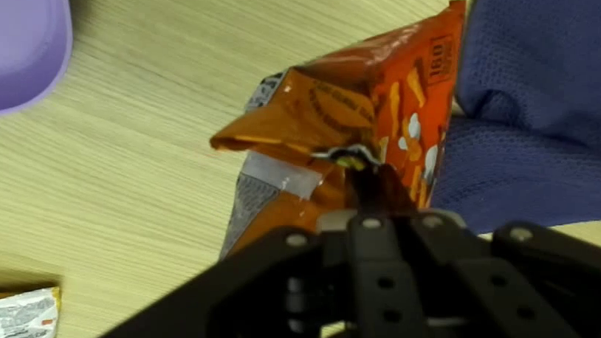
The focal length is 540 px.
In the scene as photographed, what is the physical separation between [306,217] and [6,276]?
0.393 m

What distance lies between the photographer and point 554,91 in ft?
1.296

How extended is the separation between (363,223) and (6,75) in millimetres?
292

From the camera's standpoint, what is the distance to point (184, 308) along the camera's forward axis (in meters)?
0.100

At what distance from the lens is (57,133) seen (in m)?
0.374

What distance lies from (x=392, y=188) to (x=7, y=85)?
27.8 cm

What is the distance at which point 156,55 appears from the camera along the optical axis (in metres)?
0.351

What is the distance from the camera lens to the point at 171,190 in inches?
16.52

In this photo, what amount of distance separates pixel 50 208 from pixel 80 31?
15.3cm

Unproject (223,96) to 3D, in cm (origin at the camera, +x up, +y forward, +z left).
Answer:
(5.1, 37.7, 5.5)

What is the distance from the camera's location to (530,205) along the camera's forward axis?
0.432 meters

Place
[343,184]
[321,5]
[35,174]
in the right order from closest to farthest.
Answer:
[343,184]
[321,5]
[35,174]

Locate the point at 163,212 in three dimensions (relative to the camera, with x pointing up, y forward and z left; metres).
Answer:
(-0.035, 0.431, 0.110)

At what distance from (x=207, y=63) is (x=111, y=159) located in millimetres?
107

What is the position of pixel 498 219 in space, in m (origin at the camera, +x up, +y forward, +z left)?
(-0.040, 0.438, -0.156)

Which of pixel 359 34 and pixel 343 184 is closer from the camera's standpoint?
pixel 343 184

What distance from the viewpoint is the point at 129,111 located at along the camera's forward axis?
1.224ft

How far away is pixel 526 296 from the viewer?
98mm

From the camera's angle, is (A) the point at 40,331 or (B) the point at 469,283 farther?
(A) the point at 40,331

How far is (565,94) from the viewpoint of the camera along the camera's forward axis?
0.397 meters

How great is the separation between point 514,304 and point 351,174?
0.231 feet

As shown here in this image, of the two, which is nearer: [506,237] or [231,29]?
[506,237]

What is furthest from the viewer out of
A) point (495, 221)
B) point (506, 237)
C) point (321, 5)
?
point (495, 221)
